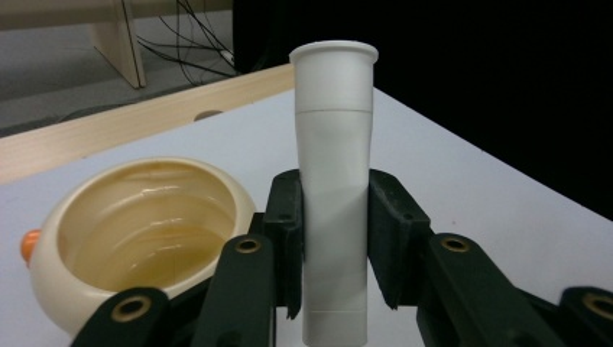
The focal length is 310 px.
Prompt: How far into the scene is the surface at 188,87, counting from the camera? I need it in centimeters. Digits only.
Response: 167.7

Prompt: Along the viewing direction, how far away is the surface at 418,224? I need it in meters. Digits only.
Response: 0.072

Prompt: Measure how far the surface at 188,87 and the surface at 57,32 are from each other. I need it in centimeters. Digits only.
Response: 102.6

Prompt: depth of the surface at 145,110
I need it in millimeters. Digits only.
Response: 412

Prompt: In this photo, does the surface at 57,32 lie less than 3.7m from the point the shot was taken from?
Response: yes

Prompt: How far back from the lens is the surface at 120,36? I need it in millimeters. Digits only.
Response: 1449

